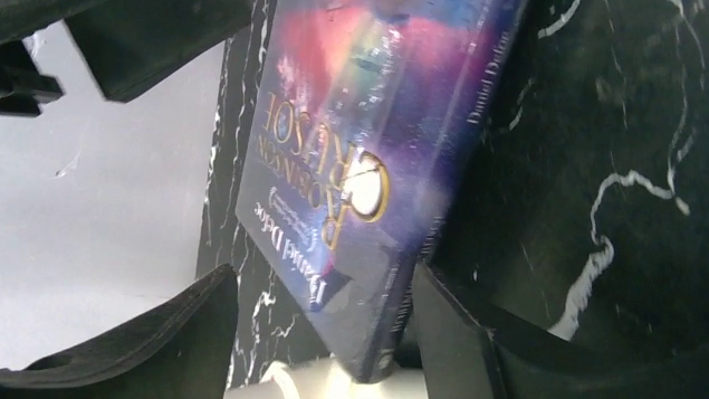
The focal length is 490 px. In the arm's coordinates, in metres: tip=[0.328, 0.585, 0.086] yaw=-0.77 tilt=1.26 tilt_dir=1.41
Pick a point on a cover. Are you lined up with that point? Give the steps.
Cover: pixel (399, 9)
Spot straight below the gripper: (468, 262)
Error right in the picture ≈ -0.002 m
Error up in the picture ≈ 0.090 m
Picture right, in the arm's axes = (cos(yaw), sin(yaw)) = (cos(-0.77), sin(-0.77)) = (0.718, -0.696)
Picture up, in the arm's axes = (-sin(yaw), cos(yaw)) = (0.696, 0.718)
Move = error right * picture right + error up * picture up = -0.002 * (0.718, -0.696) + 0.090 * (0.696, 0.718) = (0.061, 0.066) m
Goal = tip + move = (0.328, 0.585) + (0.061, 0.066) = (0.389, 0.651) m
Distance to move = sqrt(0.061^2 + 0.066^2) = 0.090 m
Lined up (within 0.02 m)? 0.090 >= 0.02, so no
